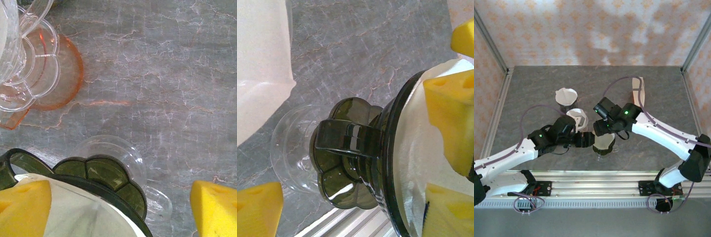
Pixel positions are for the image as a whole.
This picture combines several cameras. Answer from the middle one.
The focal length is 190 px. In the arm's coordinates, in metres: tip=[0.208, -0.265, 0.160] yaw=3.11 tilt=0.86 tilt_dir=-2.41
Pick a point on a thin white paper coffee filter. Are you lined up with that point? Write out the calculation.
Thin white paper coffee filter: pixel (417, 148)
Spot straight below the gripper: (256, 163)
Error right in the picture ≈ 0.018 m
Error up in the picture ≈ 0.021 m
Picture right, in the arm's axes = (cos(yaw), sin(yaw)) = (cos(3.11), sin(3.11)) = (-1.000, 0.032)
Picture up, in the arm's axes = (-sin(yaw), cos(yaw)) = (-0.032, -1.000)
Move = error right × picture right + error up × picture up = 0.018 × (-1.000, 0.032) + 0.021 × (-0.032, -1.000) = (-0.019, -0.020) m
Goal = tip + move = (0.208, -0.265) + (-0.019, -0.020) = (0.189, -0.285) m
Distance to move = √((-0.019)² + (-0.020)²) = 0.028 m
Lined up (within 0.02 m)? 0.028 ≥ 0.02, so no
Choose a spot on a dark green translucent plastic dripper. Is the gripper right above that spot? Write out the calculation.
Dark green translucent plastic dripper: pixel (349, 163)
Spot straight below the gripper: (256, 163)
Error right in the picture ≈ 0.043 m
Error up in the picture ≈ 0.005 m
Picture right, in the arm's axes = (cos(yaw), sin(yaw)) = (cos(3.11), sin(3.11)) = (-1.000, 0.032)
Picture up, in the arm's axes = (-sin(yaw), cos(yaw)) = (-0.032, -1.000)
Move = error right × picture right + error up × picture up = 0.043 × (-1.000, 0.032) + 0.005 × (-0.032, -1.000) = (-0.043, -0.004) m
Goal = tip + move = (0.208, -0.265) + (-0.043, -0.004) = (0.165, -0.269) m
Distance to move = √((-0.043)² + (-0.004)²) = 0.043 m
Lined up (within 0.02 m)? 0.043 ≥ 0.02, so no
